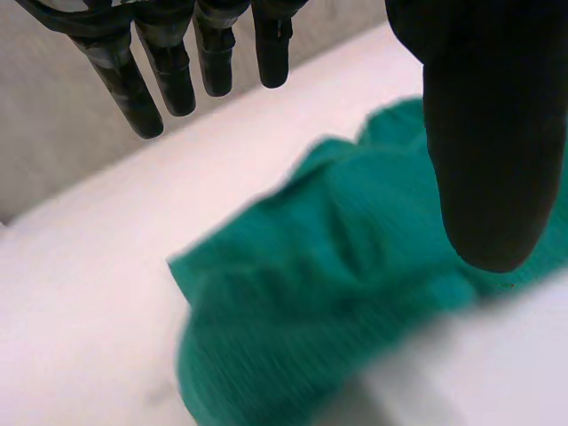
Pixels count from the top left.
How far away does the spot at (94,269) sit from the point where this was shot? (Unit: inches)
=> 15.1 in
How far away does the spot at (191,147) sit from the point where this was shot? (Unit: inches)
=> 23.3 in
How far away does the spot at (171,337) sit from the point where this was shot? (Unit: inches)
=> 10.3 in
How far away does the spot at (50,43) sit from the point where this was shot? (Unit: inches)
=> 22.4 in
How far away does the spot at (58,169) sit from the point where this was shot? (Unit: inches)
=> 25.8 in
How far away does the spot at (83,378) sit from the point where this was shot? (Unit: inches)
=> 10.2 in
